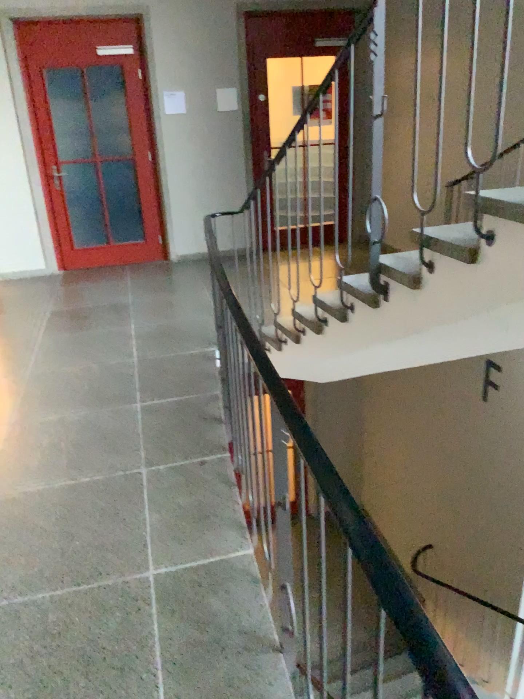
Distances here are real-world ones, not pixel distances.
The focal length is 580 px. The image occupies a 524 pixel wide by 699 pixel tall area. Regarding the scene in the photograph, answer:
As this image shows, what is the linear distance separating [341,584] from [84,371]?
9.52ft

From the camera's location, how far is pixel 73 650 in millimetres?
1820

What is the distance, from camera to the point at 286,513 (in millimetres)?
1636

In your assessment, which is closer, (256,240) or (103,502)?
(103,502)

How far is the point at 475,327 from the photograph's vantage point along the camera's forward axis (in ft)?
6.78

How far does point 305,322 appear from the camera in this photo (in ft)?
10.7

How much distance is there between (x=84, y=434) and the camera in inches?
121

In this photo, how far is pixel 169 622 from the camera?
6.23ft

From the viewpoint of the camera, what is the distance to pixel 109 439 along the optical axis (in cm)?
301

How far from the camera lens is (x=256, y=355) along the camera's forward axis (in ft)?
6.71

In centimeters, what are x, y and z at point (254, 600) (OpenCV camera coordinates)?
(-2, 88, 197)

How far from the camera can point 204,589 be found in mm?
2021

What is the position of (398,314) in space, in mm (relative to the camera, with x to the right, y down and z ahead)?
(556, -112, 2346)

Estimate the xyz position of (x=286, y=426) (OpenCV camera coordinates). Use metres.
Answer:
(0.06, 0.21, 1.44)

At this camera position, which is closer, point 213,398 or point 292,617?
point 292,617

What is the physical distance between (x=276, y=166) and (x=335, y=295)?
823mm

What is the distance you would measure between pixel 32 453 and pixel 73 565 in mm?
917

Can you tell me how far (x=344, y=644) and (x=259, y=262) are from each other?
261cm

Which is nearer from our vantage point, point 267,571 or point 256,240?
point 267,571

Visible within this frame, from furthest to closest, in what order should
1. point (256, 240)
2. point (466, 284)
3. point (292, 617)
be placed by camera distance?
point (256, 240)
point (466, 284)
point (292, 617)

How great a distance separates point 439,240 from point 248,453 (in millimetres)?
1030

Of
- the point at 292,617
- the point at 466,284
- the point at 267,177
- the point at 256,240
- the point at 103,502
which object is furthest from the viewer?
the point at 256,240

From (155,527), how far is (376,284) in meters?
1.34
